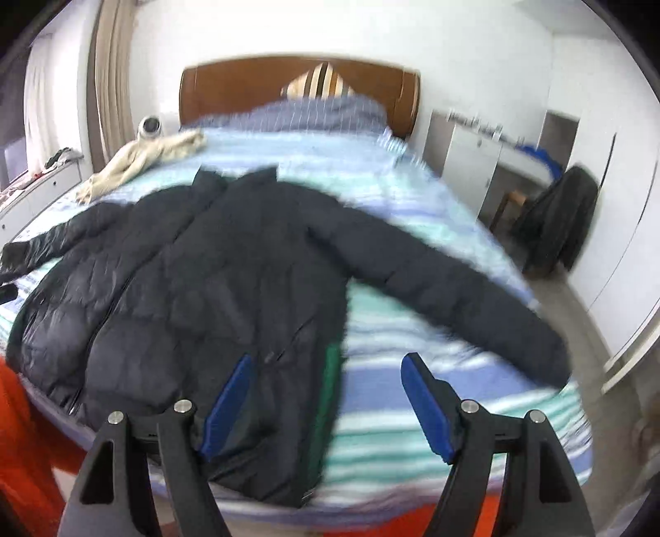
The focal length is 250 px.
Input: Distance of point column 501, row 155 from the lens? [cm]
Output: Depth: 129.9cm.
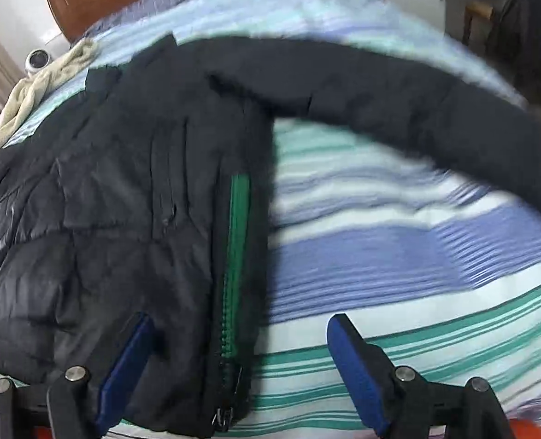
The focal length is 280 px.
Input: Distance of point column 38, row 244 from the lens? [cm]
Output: Depth: 16.4cm.
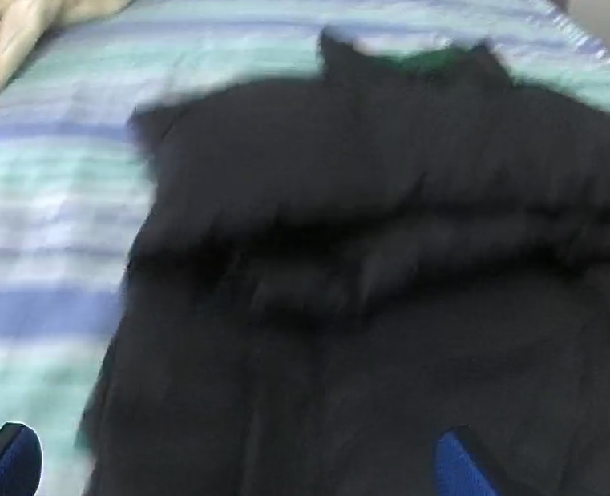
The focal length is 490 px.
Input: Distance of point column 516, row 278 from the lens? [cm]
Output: Depth: 24.6cm.
